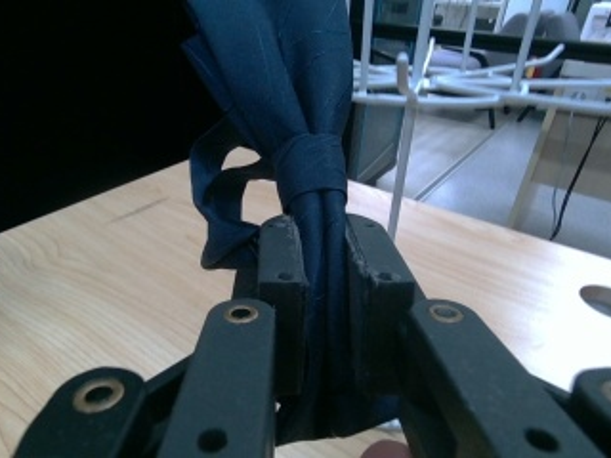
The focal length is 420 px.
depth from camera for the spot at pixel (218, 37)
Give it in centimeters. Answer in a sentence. The spot at pixel (218, 37) has a depth from the camera of 10.8 cm.
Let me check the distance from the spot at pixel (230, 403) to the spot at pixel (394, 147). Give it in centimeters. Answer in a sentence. The segment joining the spot at pixel (230, 403) and the spot at pixel (394, 147) has a length of 223.8 cm.
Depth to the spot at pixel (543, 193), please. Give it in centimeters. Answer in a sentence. Along the camera's viewing axis, the spot at pixel (543, 193) is 147.7 cm out.
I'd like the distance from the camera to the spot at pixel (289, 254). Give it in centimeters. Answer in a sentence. The camera sees the spot at pixel (289, 254) at a depth of 8.4 cm.
